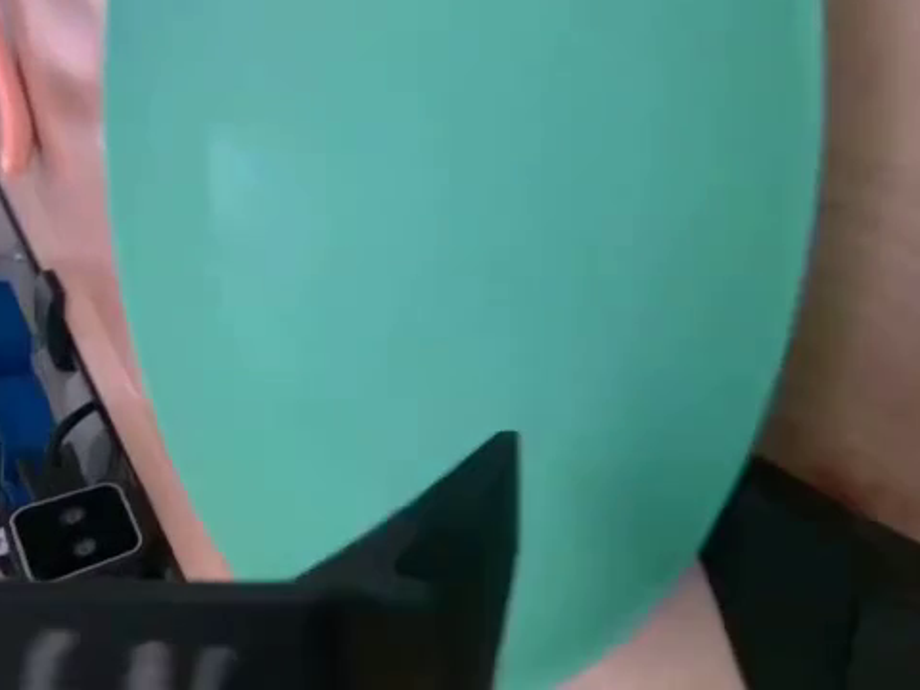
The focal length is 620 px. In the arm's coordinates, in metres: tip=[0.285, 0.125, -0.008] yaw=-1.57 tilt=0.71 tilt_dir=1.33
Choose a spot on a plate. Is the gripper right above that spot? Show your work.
Plate: at (445, 250)
Where the gripper would land: (603, 452)
Gap right in the image ~ -0.037 m
Gap up in the image ~ 0.034 m
Image right, in the arm's axes = (cos(yaw), sin(yaw)) = (cos(-1.57), sin(-1.57)) = (0.001, -1.000)
Image up, in the arm's axes = (-sin(yaw), cos(yaw)) = (1.000, 0.001)
Move = gap right * image right + gap up * image up = -0.037 * (0.001, -1.000) + 0.034 * (1.000, 0.001) = (0.034, 0.037) m
New position = tip + move = (0.285, 0.125) + (0.034, 0.037) = (0.319, 0.162) m
Length of the move = sqrt(0.034**2 + 0.037**2) = 0.050 m
Lined up (within 0.02 m)? 0.050 >= 0.02, so no
